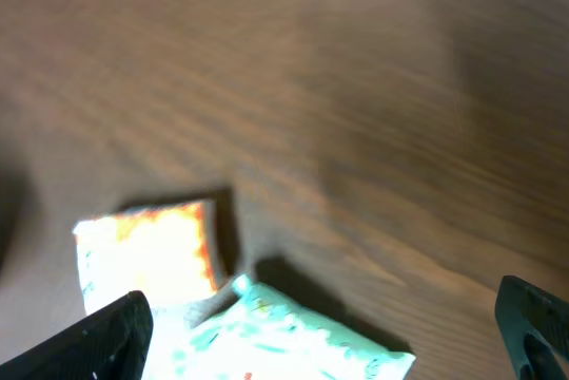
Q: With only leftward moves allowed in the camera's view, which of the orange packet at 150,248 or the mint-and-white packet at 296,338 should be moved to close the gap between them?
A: the mint-and-white packet
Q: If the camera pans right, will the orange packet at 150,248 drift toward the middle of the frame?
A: no
